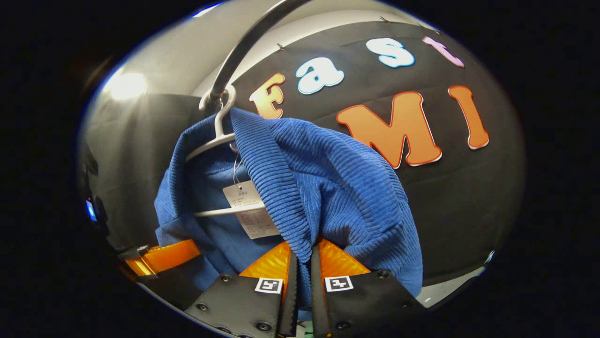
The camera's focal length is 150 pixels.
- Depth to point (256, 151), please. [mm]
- approx. 126 mm
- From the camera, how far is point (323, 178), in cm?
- approx. 12.7 cm
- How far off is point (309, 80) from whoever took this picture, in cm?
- approx. 59.4 cm
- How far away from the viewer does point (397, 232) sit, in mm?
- approx. 88 mm
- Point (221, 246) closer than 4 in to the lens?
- no
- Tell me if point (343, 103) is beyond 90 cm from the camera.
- no
